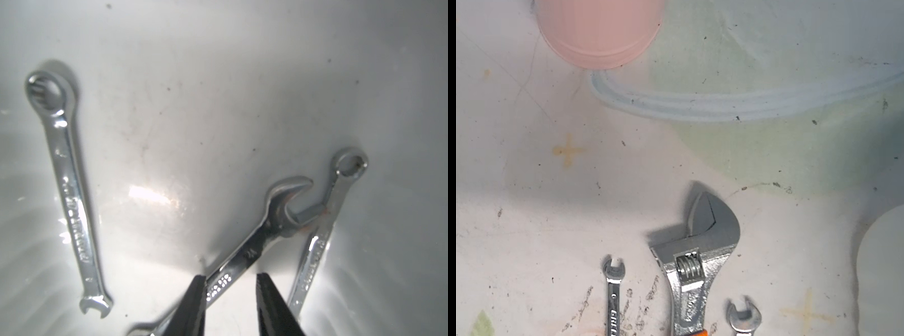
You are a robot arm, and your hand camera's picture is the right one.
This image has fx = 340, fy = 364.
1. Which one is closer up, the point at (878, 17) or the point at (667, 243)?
The point at (667, 243) is nearer.
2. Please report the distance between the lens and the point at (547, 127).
Looks like 235 millimeters.
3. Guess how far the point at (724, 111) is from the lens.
Approximately 267 millimeters.
